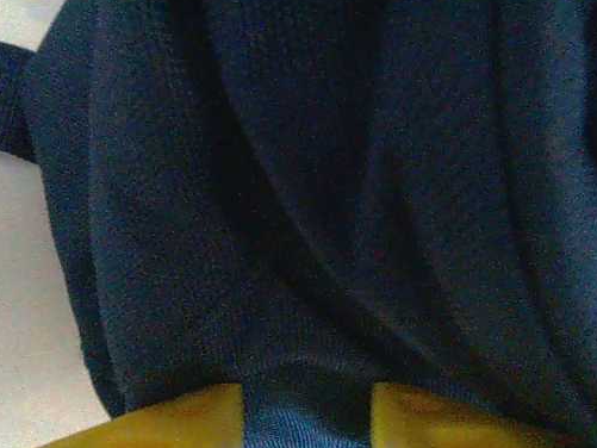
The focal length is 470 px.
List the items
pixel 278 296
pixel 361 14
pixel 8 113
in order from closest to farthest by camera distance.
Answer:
pixel 361 14 → pixel 278 296 → pixel 8 113

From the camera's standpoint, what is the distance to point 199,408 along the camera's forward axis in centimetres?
8.0

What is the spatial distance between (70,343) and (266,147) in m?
0.09

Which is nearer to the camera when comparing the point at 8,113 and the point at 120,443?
the point at 120,443

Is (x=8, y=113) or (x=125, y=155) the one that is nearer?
(x=125, y=155)

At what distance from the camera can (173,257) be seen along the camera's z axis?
80 millimetres

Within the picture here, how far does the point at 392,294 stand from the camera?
0.232 feet

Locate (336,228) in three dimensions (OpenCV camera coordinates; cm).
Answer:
(0.6, 0.1, 7.1)

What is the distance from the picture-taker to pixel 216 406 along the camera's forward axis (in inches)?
3.07

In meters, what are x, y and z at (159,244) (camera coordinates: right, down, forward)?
(-0.024, 0.004, 0.079)

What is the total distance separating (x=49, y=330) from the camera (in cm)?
12.0

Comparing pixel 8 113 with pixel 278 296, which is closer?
pixel 278 296

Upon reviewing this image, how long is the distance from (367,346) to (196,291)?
3.2 cm

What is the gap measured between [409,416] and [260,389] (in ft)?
0.11

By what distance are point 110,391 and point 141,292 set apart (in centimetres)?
4.8

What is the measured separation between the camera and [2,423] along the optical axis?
116mm

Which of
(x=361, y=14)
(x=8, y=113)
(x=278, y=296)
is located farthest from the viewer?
(x=8, y=113)

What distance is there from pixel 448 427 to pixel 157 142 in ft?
0.20

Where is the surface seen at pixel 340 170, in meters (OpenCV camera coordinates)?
(0.006, -0.008, 0.068)

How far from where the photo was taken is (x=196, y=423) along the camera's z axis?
0.239ft

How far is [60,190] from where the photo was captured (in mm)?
110

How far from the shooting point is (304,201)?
0.07 metres

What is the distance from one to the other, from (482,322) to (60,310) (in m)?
0.10
